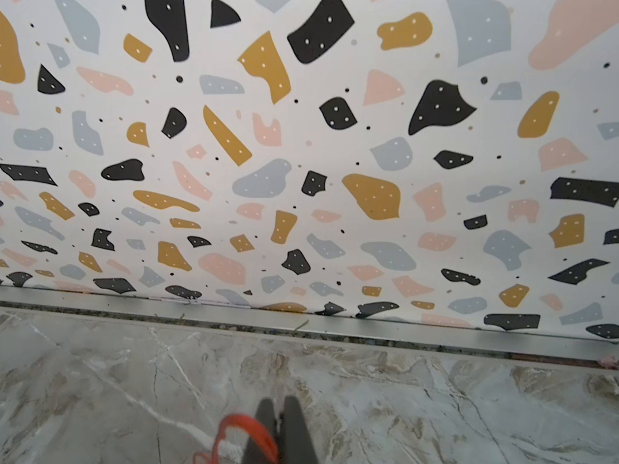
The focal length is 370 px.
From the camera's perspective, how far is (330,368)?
434 mm

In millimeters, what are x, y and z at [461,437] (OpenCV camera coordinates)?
(146, 185, 393)

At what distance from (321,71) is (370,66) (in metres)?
0.03

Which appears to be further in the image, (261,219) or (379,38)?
(261,219)

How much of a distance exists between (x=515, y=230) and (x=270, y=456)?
13.27 inches

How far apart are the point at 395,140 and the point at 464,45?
7.7 centimetres

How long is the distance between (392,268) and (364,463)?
178 mm

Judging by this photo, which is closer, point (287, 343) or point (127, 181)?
point (127, 181)

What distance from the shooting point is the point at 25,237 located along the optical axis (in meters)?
0.44

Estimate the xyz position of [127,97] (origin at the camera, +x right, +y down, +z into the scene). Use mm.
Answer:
(-145, -100, 279)

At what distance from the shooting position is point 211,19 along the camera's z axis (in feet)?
0.76

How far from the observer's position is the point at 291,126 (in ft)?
0.95

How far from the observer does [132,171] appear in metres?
0.34

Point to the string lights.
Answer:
[264,440]

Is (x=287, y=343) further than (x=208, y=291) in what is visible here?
No

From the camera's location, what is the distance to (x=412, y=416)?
404 mm

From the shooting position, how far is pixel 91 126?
0.30m

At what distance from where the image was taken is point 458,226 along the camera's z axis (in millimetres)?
354
